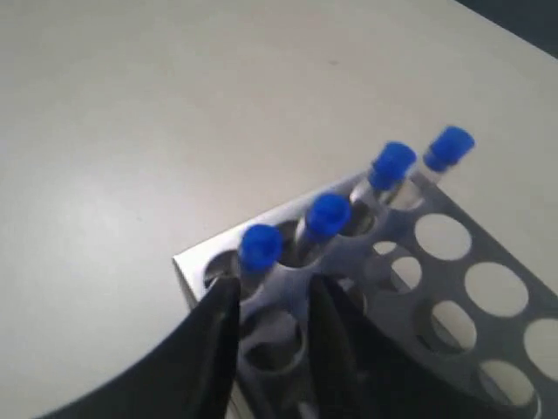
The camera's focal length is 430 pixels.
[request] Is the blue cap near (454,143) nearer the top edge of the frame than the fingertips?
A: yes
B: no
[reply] A
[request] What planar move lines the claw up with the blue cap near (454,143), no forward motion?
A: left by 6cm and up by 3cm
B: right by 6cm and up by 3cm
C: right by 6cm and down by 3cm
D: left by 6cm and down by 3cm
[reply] B
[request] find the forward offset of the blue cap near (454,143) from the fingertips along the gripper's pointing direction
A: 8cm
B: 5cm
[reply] B
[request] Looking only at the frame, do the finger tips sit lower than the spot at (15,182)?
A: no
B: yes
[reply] B
